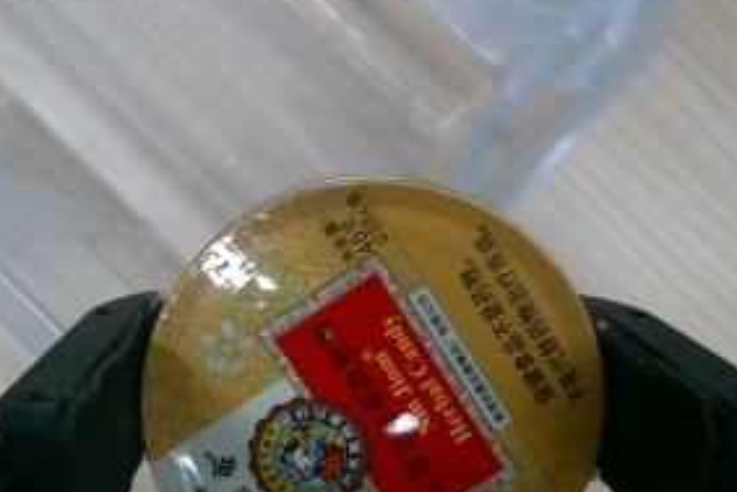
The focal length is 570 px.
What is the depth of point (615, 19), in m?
0.245
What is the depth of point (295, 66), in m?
0.239
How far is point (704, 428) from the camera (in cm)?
6.5
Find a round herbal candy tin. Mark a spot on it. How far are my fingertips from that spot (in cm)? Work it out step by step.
Where the fingertips would meet: pixel (358, 337), depth ≈ 11.2 cm
Round herbal candy tin: pixel (373, 378), depth ≈ 7.3 cm
Ahead = object depth - fingertip depth = 7.3 - 11.2 = -3.9 cm
Right of the fingertips ≈ -0.1 cm
Down from the fingertips ≈ 0.3 cm
Distance = sqrt(ahead^2 + right^2 + down^2) = sqrt((-3.9)^2 + (-0.1)^2 + 0.3^2) = 3.9 cm
